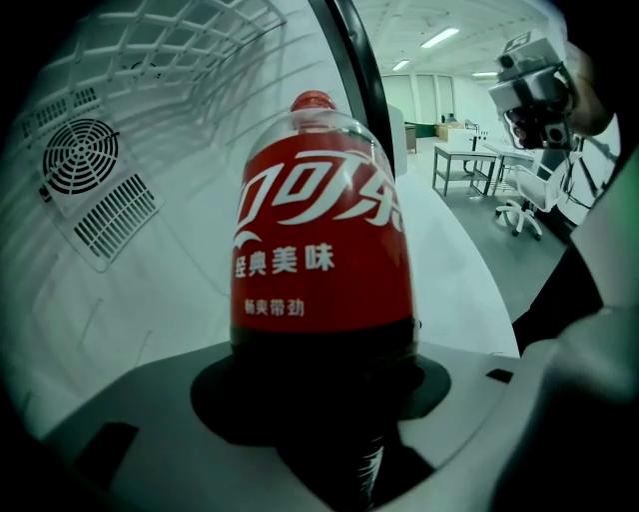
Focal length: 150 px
**What depth does the camera see point 201,331 at? A rough figure will do.**
About 15 centimeters.

**Tell me the distance from the camera to point 223,259. A rough figure will do.**
About 20 centimeters.

**How far does point 194,193 lie from the point of view of this shot? A rough figure will do.**
About 16 centimeters.

**Camera-to-point 213,143 range? A rough figure will do.**
About 17 centimeters.

**does the camera sit more than 6 centimeters from point 274,120
Answer yes or no.**
Yes.

